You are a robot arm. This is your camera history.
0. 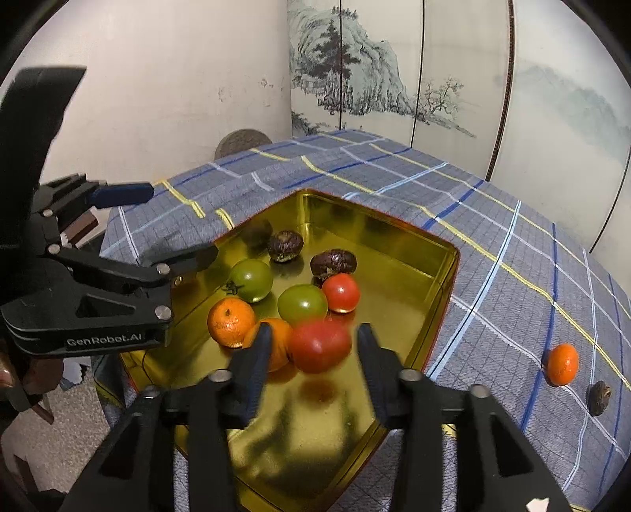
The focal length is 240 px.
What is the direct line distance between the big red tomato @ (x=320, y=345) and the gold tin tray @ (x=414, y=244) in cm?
15.4
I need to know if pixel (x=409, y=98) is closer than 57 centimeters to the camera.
no
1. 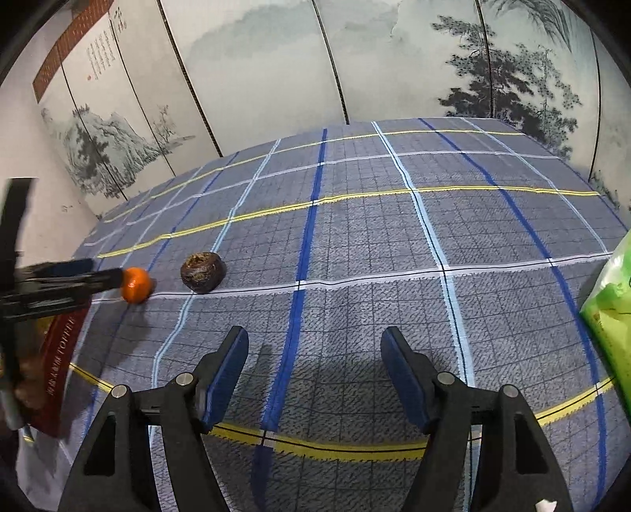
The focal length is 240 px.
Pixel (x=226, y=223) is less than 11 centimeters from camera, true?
no
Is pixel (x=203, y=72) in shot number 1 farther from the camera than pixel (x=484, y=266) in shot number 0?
yes
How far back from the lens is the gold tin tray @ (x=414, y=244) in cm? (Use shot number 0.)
21.4
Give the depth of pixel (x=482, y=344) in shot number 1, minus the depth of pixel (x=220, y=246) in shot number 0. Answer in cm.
-8.6
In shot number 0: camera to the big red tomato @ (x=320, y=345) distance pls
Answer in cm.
10.4
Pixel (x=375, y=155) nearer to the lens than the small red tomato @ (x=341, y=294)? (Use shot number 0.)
no
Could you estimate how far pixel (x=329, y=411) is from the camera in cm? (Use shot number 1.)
11.0
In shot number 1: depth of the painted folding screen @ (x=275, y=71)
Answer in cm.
58.9
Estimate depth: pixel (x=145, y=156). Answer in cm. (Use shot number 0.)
112.4
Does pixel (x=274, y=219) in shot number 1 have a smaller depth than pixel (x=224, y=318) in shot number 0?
no
